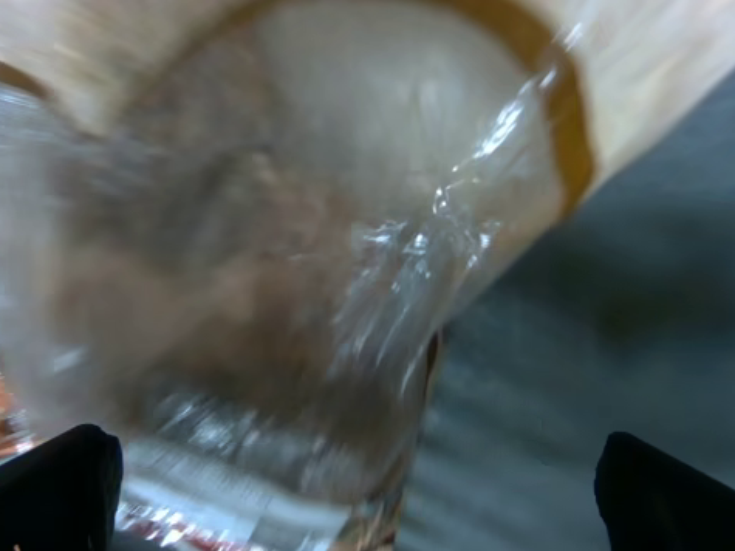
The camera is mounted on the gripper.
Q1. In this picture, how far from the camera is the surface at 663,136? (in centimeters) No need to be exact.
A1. 9 centimeters

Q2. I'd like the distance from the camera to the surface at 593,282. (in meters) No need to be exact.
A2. 0.11 meters

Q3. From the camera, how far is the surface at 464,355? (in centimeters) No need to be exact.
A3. 12 centimeters

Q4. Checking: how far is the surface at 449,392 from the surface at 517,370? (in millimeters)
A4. 18 millimeters

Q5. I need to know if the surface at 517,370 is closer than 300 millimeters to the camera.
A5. Yes

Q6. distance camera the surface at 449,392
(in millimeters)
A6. 127 millimeters

